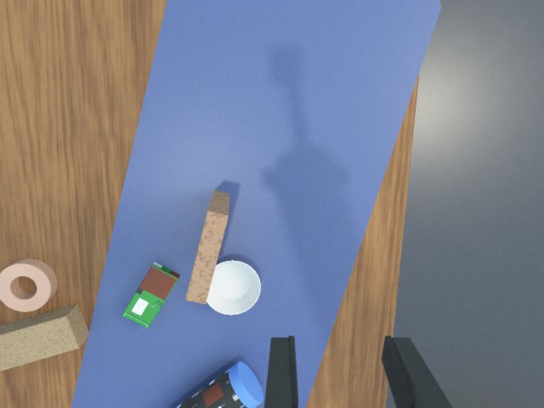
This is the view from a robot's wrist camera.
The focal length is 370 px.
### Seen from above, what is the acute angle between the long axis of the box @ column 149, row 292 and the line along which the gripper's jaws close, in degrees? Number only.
57

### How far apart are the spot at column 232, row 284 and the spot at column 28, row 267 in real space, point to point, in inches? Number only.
10.2

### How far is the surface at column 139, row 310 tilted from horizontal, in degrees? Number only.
0

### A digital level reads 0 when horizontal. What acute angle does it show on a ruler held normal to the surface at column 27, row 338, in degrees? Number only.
90

